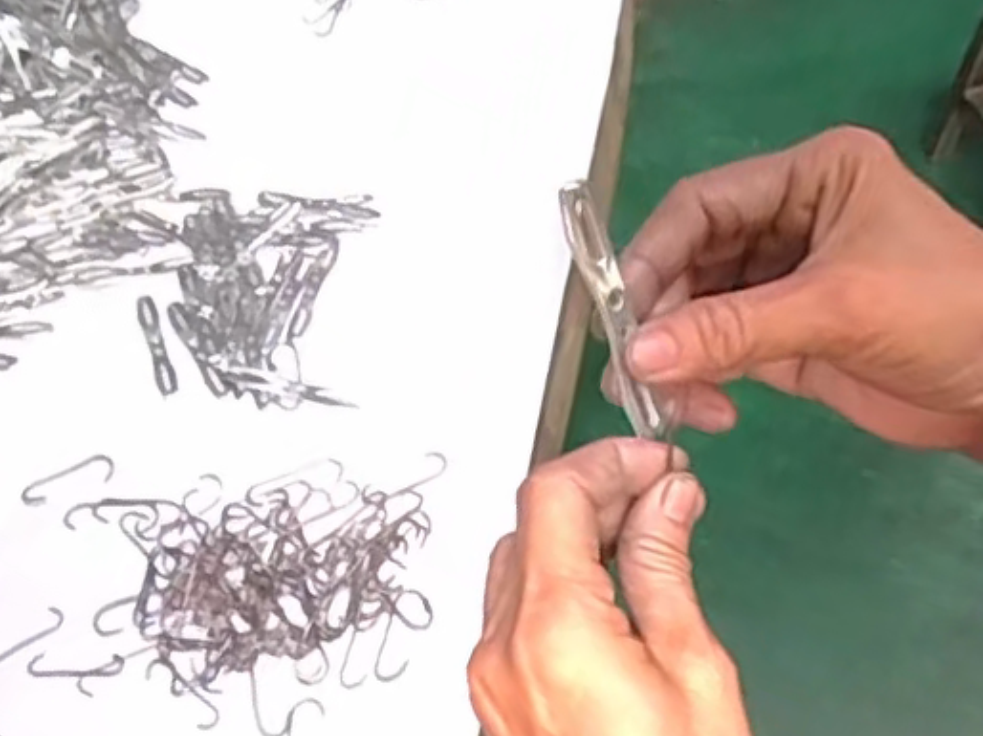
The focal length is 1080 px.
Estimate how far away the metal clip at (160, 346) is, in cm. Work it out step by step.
Edges: (143, 296), (170, 395)
True size ≈ 5.3 cm
Size in the image = √((170 − 143)² + (395 − 296)²) = 103 px
Depth = focal length × true size ÷ size in the image = 1080 × 5.3 ÷ 103 = 55.6 cm
